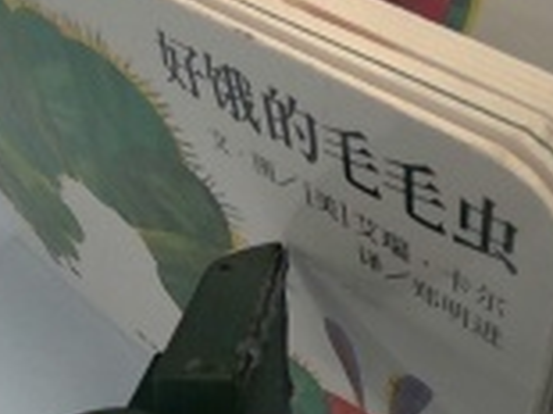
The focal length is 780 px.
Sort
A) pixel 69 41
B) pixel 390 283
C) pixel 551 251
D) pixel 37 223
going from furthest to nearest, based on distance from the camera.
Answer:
pixel 37 223 > pixel 69 41 > pixel 390 283 > pixel 551 251

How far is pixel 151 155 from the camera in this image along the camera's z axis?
11.0cm

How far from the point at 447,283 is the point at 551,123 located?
0.021 metres

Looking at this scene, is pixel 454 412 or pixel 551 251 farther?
pixel 454 412

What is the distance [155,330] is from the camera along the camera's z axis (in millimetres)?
192

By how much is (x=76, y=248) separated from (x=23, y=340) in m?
0.042

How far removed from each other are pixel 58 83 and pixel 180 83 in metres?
0.041

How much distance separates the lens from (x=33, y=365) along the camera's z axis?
21.5 centimetres

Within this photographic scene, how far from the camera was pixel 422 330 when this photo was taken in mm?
83

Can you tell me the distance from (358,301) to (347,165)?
2.1 centimetres

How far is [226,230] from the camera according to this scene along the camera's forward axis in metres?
0.106

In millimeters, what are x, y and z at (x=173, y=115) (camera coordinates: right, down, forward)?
(-12, -11, 96)

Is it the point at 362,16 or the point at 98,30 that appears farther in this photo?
the point at 98,30

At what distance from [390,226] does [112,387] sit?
0.485 ft

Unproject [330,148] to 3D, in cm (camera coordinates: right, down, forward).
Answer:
(0.5, -0.6, 7.6)

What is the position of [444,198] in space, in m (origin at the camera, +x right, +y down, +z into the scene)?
(0.015, -0.001, 0.068)

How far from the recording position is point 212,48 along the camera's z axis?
0.264 ft

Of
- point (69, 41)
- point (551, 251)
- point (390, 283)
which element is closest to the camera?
point (551, 251)

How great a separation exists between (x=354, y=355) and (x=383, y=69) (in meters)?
0.045

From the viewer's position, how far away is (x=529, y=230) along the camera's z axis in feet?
0.204

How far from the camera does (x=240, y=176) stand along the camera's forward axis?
0.093m

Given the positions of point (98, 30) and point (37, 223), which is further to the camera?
point (37, 223)

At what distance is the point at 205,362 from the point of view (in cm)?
7.3
